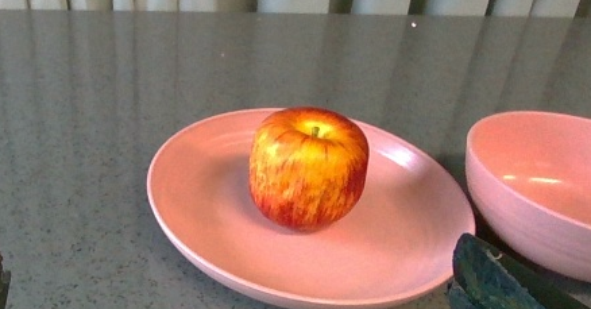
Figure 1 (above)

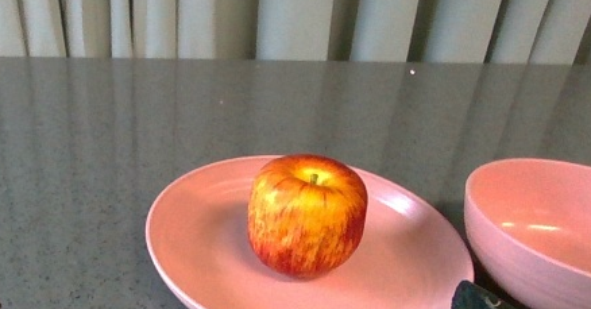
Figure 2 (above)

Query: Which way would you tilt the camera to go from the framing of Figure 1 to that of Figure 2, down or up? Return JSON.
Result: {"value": "up"}
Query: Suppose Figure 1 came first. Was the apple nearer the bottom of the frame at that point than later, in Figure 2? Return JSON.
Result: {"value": "no"}
